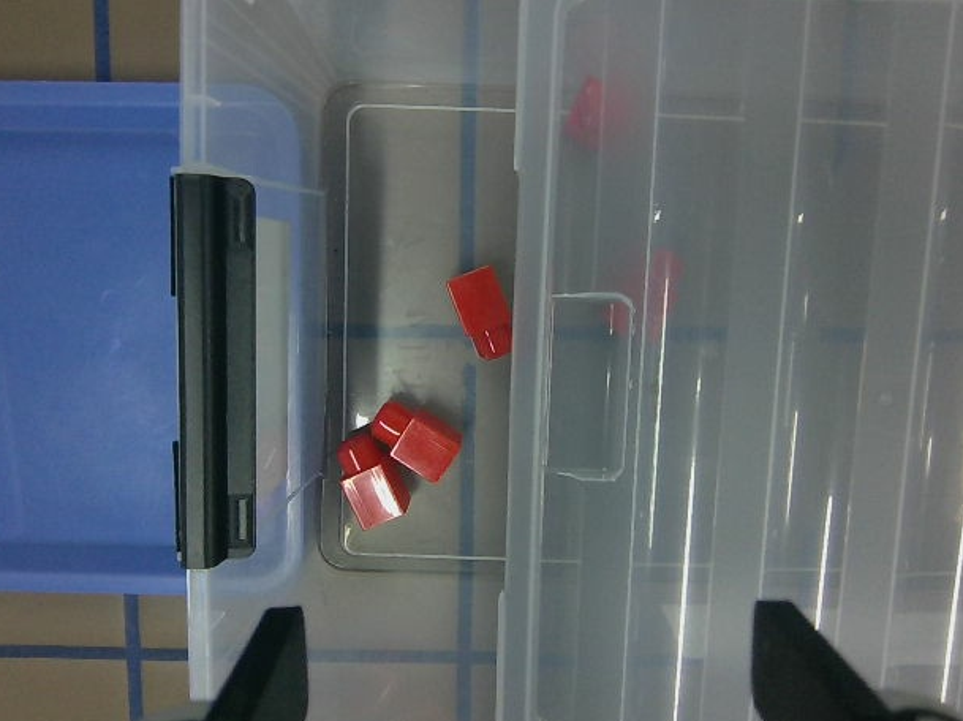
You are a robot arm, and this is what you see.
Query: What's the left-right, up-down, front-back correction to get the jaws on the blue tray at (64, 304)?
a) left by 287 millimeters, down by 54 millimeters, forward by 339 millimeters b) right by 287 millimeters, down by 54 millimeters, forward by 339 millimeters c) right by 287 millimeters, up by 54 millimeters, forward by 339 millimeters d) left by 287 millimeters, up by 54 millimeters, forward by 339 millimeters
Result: d
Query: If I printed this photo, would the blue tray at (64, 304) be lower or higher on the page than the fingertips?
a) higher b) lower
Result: a
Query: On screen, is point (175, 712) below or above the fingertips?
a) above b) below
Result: b
